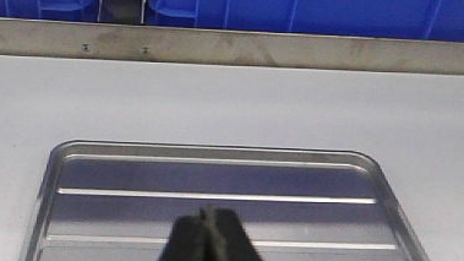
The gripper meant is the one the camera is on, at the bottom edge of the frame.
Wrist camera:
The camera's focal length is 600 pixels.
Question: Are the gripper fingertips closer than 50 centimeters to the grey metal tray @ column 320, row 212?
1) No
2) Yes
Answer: 2) Yes

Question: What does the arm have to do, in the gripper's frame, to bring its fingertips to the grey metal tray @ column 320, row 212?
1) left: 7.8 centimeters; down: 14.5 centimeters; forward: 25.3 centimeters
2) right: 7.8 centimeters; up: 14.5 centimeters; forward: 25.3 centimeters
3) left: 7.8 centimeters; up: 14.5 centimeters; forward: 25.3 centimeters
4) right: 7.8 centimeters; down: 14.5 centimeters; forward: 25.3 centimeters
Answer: 4) right: 7.8 centimeters; down: 14.5 centimeters; forward: 25.3 centimeters

